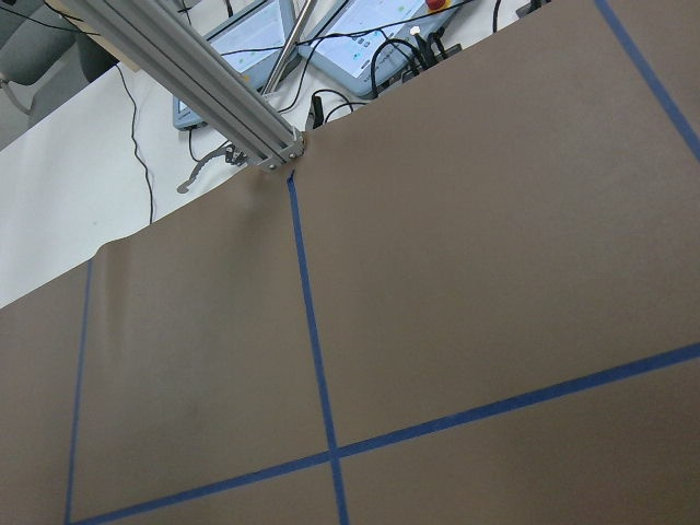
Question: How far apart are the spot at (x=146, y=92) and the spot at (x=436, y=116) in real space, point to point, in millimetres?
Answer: Around 849 millimetres.

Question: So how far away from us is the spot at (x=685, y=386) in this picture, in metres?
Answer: Around 0.368 metres.

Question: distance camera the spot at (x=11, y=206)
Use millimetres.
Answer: Around 1296 millimetres.

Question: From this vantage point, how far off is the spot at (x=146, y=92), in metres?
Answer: Around 1.164 metres.

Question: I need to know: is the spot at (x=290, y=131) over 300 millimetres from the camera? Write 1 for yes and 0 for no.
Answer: 1

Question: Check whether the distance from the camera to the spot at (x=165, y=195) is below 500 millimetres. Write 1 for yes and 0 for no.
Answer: 0

